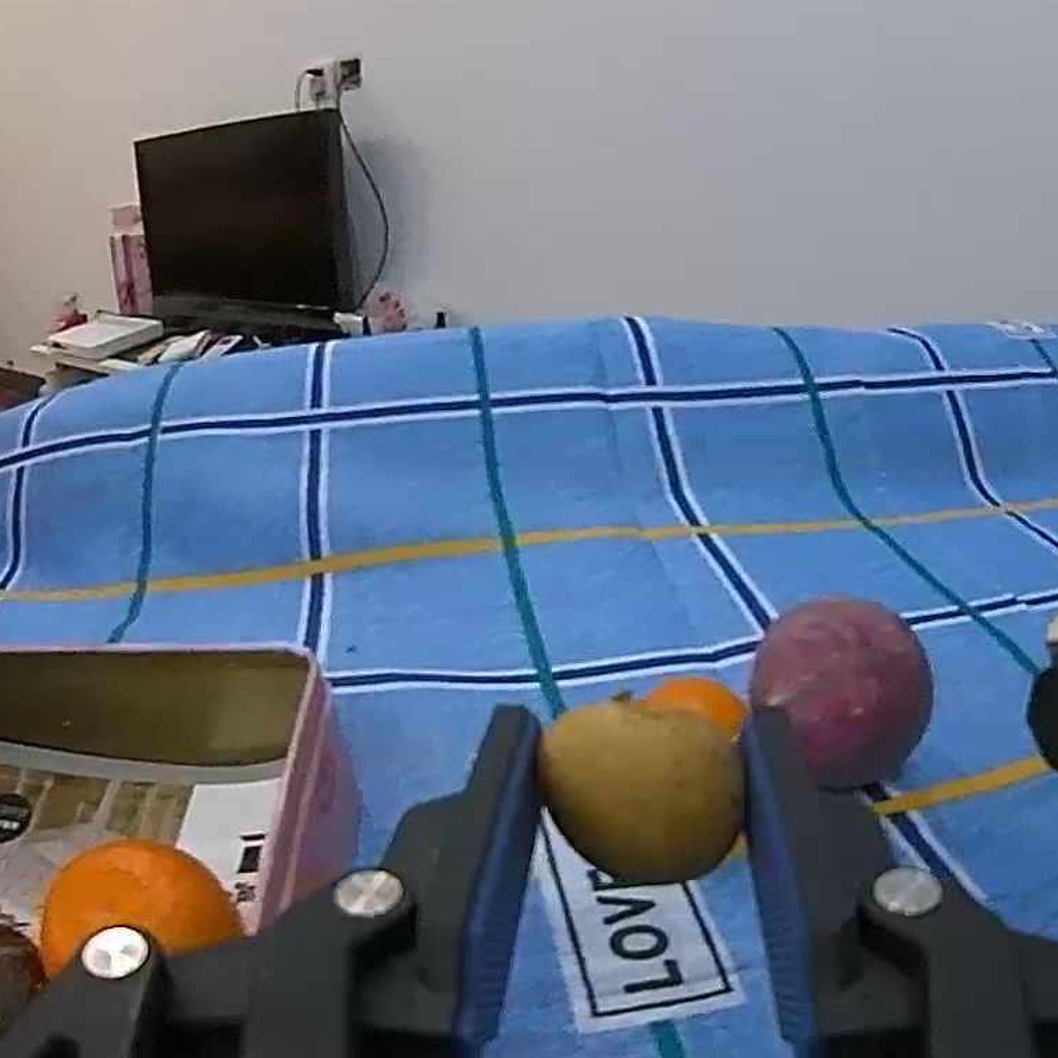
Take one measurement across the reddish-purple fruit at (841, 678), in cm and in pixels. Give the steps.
Physical size ≈ 5.0 cm
Endpoints: (788, 611), (905, 758)
Size in pixels = √((905 − 788)² + (758 − 611)²) = 188 px
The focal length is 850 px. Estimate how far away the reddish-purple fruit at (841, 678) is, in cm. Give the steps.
Depth = focal length × physical size / size in pixels = 850 × 5.0 / 188 = 22.6 cm
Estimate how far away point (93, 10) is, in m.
1.867
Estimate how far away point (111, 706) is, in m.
0.206
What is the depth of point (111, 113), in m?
1.984
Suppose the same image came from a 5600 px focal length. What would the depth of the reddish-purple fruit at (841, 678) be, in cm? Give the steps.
Depth = focal length × physical size / size in pixels = 5600 × 5.0 / 188 = 148.9 cm
